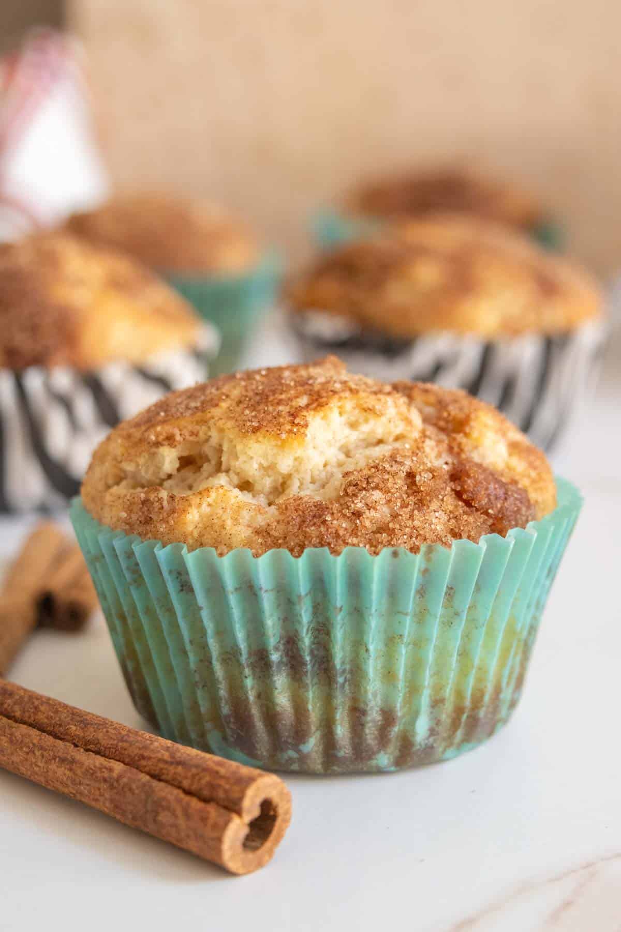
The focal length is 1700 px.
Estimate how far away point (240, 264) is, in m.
0.474
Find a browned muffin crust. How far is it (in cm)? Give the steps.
Location: (316, 465)
Edge pixels: (89, 469), (547, 465)
Size in the image = sqrt((547 - 89)^2 + (469 - 465)^2) = 458 px
True size ≈ 6.3 cm
Depth = focal length * true size / size in the image = 1700 * 6.3 / 458 = 23.4 cm
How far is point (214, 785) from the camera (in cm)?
21.1
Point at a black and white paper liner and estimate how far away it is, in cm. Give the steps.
Location: (477, 366)
Edge pixels: (298, 335), (594, 386)
Size in the image = sqrt((594 - 298)^2 + (386 - 335)^2) = 300 px
True size ≈ 6.6 cm
Depth = focal length * true size / size in the image = 1700 * 6.6 / 300 = 37.4 cm
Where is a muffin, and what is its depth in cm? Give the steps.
Location: (321, 567)
Edge pixels: (79, 540), (548, 585)
Size in the image = sqrt((548 - 79)^2 + (585 - 540)^2) = 471 px
True size ≈ 6.4 cm
Depth = focal length * true size / size in the image = 1700 * 6.4 / 471 = 23.1 cm
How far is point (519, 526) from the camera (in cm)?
23.4
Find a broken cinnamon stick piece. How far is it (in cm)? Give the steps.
Location: (67, 594)
Edge pixels: (59, 630), (76, 544)
Size in the image = sqrt((76 - 59)^2 + (630 - 544)^2) = 88 px
True size ≈ 1.5 cm
Depth = focal length * true size / size in the image = 1700 * 1.5 / 88 = 29.0 cm
